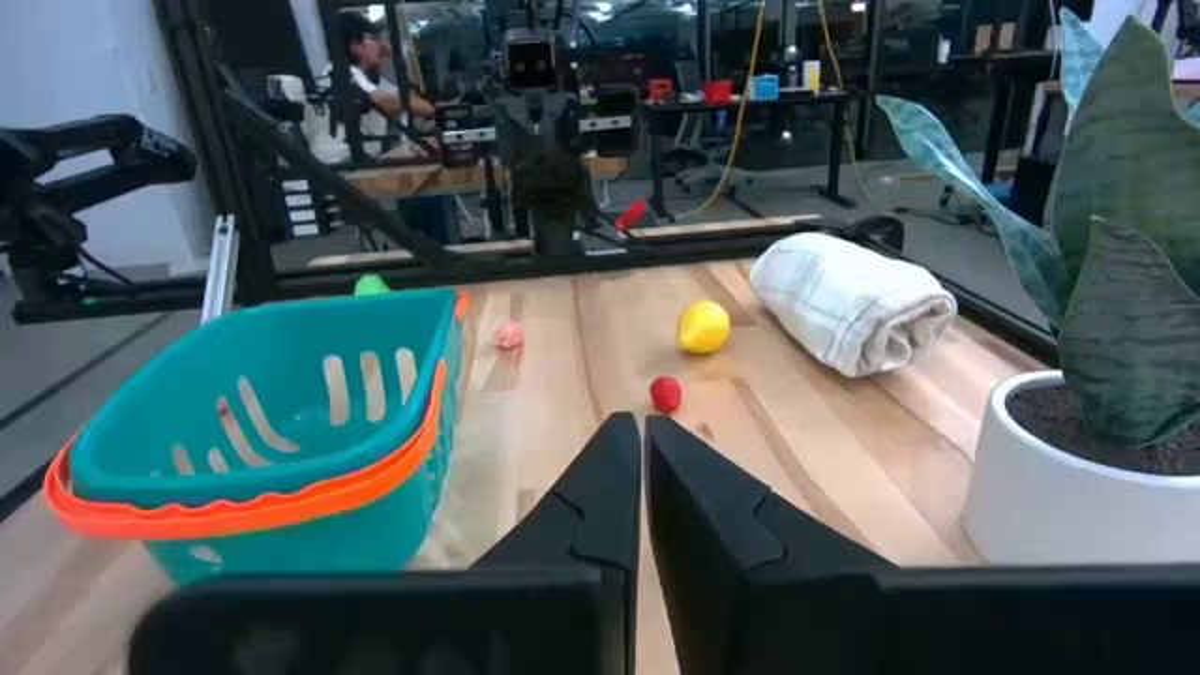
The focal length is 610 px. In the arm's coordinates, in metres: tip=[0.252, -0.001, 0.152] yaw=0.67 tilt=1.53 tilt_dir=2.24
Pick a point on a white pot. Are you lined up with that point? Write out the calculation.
White pot: pixel (1060, 509)
Where the gripper would land if lowered straight down: below the image
Offset right in the image ≈ 0.177 m
Offset up in the image ≈ 0.115 m
Image right, in the arm's axes = (cos(yaw), sin(yaw)) = (cos(0.67), sin(0.67)) = (0.784, 0.621)
Image up, in the arm's axes = (-sin(yaw), cos(yaw)) = (-0.621, 0.784)
Move = offset right × image right + offset up × image up = 0.177 × (0.784, 0.621) + 0.115 × (-0.621, 0.784) = (0.067, 0.200) m
New position = tip + move = (0.252, -0.001) + (0.067, 0.200) = (0.319, 0.199) m
Length of the move = √(0.067² + 0.200²) = 0.211 m
Lined up (within 0.02 m)? 0.211 ≥ 0.02, so no
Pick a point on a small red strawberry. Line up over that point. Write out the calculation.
Small red strawberry: pixel (664, 387)
Where the gripper would land if lowered straight down: below the image
Offset right in the image ≈ 0.027 m
Offset up in the image ≈ 0.300 m
Image right, in the arm's axes = (cos(yaw), sin(yaw)) = (cos(0.67), sin(0.67)) = (0.784, 0.621)
Image up, in the arm's axes = (-sin(yaw), cos(yaw)) = (-0.621, 0.784)
Move = offset right × image right + offset up × image up = 0.027 × (0.784, 0.621) + 0.300 × (-0.621, 0.784) = (-0.165, 0.252) m
New position = tip + move = (0.252, -0.001) + (-0.165, 0.252) = (0.087, 0.251) m
Length of the move = √((-0.165)² + 0.252²) = 0.301 m
Lined up before moving (within 0.02 m)? 0.301 ≥ 0.02, so no
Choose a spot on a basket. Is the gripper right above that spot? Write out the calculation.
Basket: pixel (282, 400)
Where the gripper would land if lowered straight down: below the image
Offset right in the image ≈ -0.246 m
Offset up in the image ≈ 0.289 m
Image right, in the arm's axes = (cos(yaw), sin(yaw)) = (cos(0.67), sin(0.67)) = (0.784, 0.621)
Image up, in the arm's axes = (-sin(yaw), cos(yaw)) = (-0.621, 0.784)
Move = offset right × image right + offset up × image up = -0.246 × (0.784, 0.621) + 0.289 × (-0.621, 0.784) = (-0.372, 0.074) m
New position = tip + move = (0.252, -0.001) + (-0.372, 0.074) = (-0.120, 0.073) m
Length of the move = √((-0.372)² + 0.074²) = 0.379 m
Lined up (within 0.02 m)? 0.379 ≥ 0.02, so no
